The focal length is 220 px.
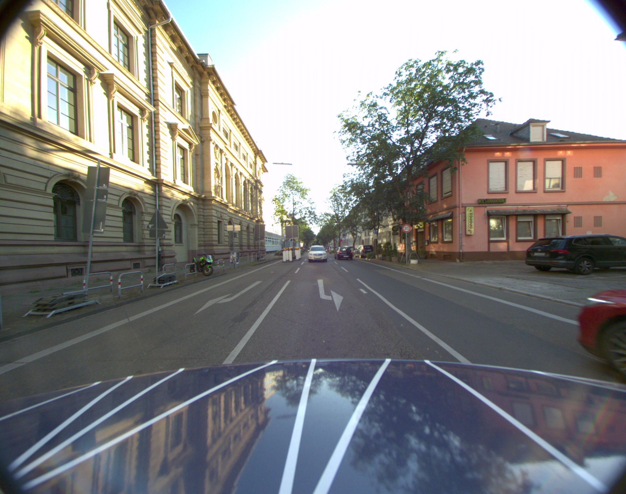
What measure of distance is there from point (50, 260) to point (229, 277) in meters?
6.92

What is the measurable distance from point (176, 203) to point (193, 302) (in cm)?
1143

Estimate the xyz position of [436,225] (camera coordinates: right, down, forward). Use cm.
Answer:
(1093, -214, 1973)

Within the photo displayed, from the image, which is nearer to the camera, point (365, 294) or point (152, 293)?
point (365, 294)

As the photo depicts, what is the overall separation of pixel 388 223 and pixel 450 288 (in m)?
24.0

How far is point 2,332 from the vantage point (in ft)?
14.6

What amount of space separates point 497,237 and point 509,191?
11.1 ft

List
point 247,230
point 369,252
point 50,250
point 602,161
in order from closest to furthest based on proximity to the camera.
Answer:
point 50,250
point 602,161
point 369,252
point 247,230

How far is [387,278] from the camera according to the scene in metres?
10.8

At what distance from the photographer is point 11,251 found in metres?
7.27

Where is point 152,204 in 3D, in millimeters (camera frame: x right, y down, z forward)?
(-9940, -2783, 13560)

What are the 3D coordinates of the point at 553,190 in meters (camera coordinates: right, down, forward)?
(17.48, -4.29, 16.04)

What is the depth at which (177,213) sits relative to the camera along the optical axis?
1656cm

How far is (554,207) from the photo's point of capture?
1594cm

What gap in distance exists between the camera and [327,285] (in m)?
9.13

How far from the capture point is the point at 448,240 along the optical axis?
17314mm

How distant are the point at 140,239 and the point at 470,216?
70.9 ft

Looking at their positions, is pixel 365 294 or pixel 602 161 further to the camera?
pixel 602 161

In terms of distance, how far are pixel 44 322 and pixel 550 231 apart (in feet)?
86.8

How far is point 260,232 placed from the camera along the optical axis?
25530 mm

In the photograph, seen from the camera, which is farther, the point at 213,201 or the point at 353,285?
the point at 213,201

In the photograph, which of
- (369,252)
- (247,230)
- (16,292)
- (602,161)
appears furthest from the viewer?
(247,230)

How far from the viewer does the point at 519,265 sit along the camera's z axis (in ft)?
45.1
